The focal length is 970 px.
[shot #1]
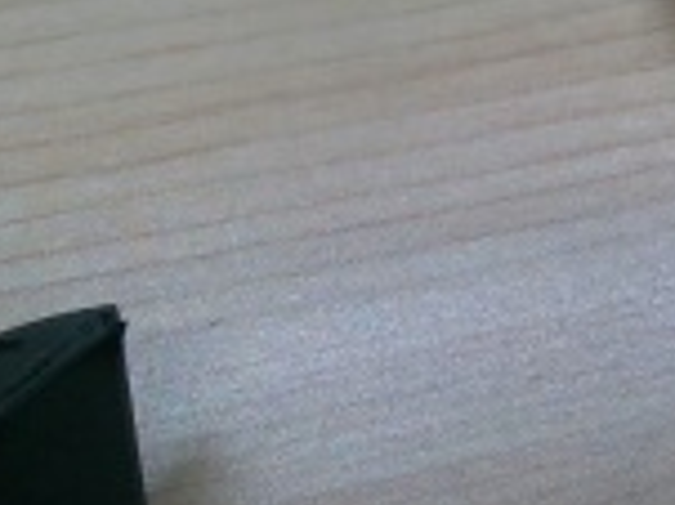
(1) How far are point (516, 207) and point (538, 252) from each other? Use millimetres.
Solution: around 7 mm
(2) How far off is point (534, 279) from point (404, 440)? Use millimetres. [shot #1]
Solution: around 24 mm
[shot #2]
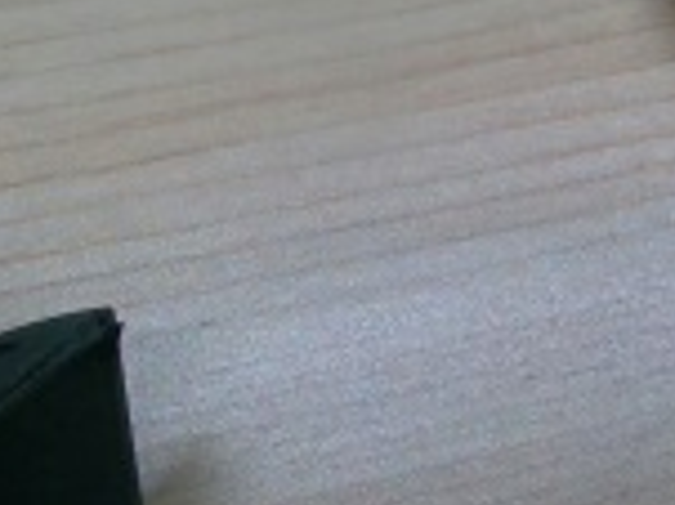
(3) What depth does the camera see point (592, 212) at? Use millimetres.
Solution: around 112 mm
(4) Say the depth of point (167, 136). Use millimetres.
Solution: around 126 mm
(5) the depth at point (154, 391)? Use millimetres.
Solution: around 110 mm
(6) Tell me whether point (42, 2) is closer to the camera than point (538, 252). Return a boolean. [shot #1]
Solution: false
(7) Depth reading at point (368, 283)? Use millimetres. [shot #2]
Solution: around 112 mm
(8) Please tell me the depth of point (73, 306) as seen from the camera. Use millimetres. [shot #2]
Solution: around 116 mm
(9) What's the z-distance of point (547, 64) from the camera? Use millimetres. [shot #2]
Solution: around 123 mm
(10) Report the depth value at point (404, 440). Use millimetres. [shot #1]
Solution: around 102 mm
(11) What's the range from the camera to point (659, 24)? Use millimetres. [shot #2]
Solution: around 124 mm
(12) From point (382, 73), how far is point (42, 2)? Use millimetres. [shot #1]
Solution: around 48 mm
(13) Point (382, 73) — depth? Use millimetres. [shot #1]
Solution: around 126 mm
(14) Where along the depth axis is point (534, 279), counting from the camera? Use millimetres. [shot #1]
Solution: around 109 mm
